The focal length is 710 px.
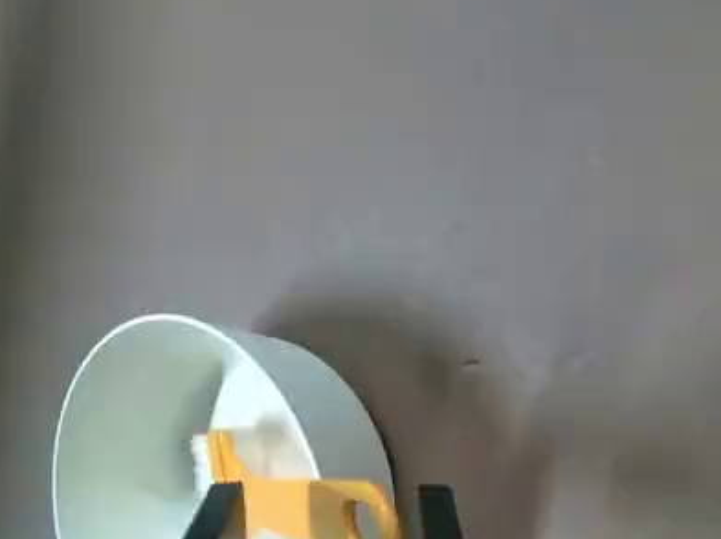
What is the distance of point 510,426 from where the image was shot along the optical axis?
0.619 ft

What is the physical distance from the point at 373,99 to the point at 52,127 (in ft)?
0.56

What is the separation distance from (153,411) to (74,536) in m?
0.05

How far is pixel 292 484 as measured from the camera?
0.568ft

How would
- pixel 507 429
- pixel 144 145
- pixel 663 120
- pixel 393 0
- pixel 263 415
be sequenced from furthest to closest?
1. pixel 144 145
2. pixel 263 415
3. pixel 393 0
4. pixel 507 429
5. pixel 663 120

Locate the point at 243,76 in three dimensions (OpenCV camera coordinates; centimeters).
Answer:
(-4.0, -6.7, 24.5)

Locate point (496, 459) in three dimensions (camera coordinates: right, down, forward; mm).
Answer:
(37, 51, 191)

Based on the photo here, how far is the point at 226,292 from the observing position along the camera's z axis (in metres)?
0.25

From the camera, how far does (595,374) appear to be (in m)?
0.17

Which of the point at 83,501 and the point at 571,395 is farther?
the point at 83,501

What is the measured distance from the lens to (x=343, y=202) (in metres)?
0.22

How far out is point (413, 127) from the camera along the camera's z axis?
0.21 m

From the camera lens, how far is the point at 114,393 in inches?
9.12

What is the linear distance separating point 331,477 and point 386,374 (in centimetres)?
4.9

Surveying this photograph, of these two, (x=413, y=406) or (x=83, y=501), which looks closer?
(x=413, y=406)

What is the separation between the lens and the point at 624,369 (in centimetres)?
17.1

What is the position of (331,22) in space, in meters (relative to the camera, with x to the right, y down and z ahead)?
(-0.009, -0.078, 0.223)

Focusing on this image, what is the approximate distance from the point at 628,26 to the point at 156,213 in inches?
7.06

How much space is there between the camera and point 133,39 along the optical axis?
280mm

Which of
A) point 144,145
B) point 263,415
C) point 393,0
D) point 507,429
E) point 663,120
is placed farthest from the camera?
point 144,145

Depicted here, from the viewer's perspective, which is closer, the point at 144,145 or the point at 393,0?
the point at 393,0

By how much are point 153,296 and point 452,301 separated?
12.9cm

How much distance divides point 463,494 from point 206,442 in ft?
0.27
